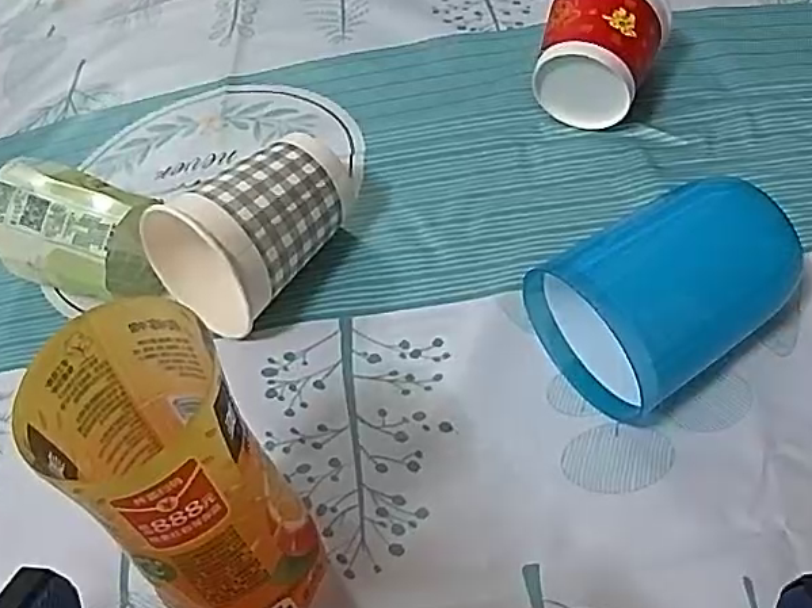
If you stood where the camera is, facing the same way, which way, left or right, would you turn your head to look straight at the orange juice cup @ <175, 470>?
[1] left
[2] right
[1] left
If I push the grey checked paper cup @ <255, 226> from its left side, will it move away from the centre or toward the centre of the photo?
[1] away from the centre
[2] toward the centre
[2] toward the centre
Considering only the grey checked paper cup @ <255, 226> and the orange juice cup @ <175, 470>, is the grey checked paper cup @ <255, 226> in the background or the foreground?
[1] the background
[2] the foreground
[1] the background
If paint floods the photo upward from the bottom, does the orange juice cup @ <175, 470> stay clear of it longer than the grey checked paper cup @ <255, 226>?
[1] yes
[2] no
[2] no
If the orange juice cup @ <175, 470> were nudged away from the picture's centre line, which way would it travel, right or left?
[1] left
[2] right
[1] left
